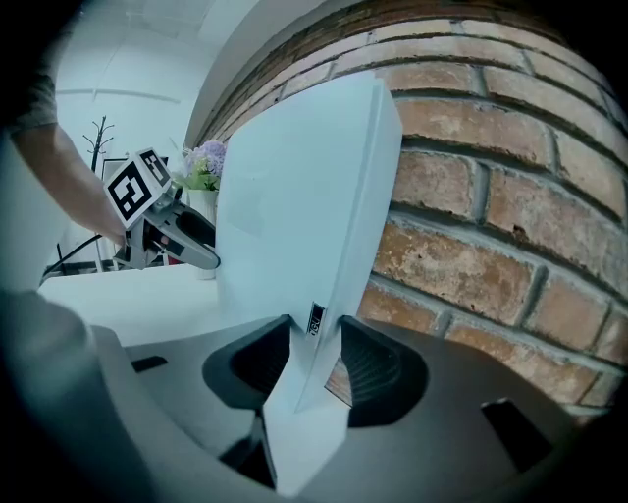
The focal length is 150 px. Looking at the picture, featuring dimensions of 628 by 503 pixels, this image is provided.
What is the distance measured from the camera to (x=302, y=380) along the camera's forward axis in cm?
10.6

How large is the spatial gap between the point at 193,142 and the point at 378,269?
180.6 centimetres

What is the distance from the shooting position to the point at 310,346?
9.9 cm

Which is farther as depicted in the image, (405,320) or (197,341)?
(405,320)

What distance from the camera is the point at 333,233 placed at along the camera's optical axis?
0.087 m

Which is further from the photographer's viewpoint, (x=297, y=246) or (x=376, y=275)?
(x=376, y=275)

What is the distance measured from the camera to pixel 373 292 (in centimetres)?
13.1

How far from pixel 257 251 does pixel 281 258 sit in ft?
0.098

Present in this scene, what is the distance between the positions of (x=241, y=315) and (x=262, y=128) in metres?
0.201

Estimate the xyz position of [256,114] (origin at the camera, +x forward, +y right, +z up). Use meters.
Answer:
(0.277, -0.143, 0.321)

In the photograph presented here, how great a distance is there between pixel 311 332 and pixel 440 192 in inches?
5.67

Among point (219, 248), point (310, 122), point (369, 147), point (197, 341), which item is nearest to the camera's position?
point (197, 341)

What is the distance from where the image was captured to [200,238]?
0.237 meters

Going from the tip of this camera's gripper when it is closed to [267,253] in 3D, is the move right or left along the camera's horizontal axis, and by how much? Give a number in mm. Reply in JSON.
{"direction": "left", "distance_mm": 33}

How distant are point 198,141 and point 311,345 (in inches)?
69.28

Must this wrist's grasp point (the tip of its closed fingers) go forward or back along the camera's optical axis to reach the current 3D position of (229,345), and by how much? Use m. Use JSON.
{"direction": "back", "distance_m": 0.054}

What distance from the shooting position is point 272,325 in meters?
0.081

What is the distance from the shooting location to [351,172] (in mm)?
77

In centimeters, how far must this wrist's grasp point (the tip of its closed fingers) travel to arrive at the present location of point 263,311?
4.5

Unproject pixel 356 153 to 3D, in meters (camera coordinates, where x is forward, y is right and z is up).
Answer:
(0.074, 0.023, 0.052)

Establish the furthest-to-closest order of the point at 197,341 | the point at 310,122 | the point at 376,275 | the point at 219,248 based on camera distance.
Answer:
the point at 219,248 > the point at 376,275 > the point at 310,122 > the point at 197,341

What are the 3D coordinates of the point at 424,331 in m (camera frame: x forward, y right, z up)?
(0.101, 0.094, -0.074)

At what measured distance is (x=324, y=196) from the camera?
90mm

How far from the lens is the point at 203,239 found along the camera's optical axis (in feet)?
0.788

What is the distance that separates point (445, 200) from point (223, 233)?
23.1 cm

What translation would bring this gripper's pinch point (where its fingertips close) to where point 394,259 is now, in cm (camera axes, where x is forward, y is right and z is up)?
(1.2, 7.5, 4.1)

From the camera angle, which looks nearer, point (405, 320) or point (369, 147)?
point (369, 147)
